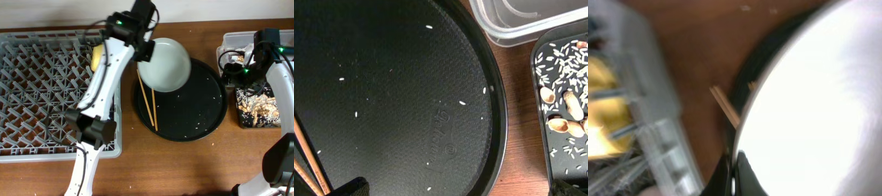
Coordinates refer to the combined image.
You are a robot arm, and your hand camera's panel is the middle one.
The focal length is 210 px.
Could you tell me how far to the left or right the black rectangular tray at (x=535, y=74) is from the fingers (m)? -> Right 0.078 m
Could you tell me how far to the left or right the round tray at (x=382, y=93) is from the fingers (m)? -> Left 0.092 m
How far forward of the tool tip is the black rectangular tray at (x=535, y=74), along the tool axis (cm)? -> 13.8 cm
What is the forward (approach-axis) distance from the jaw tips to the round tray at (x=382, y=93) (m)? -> 0.167 m
